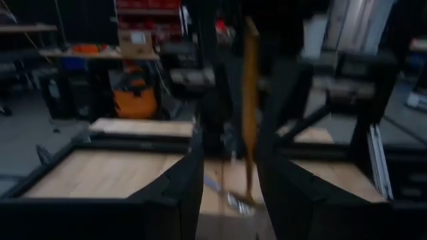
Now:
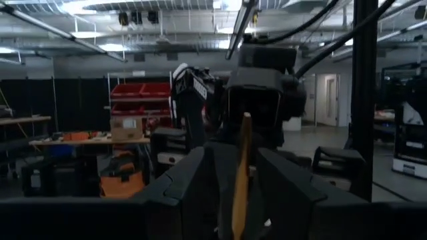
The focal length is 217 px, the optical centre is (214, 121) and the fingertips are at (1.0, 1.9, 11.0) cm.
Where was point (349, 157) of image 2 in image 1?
[379, 62]
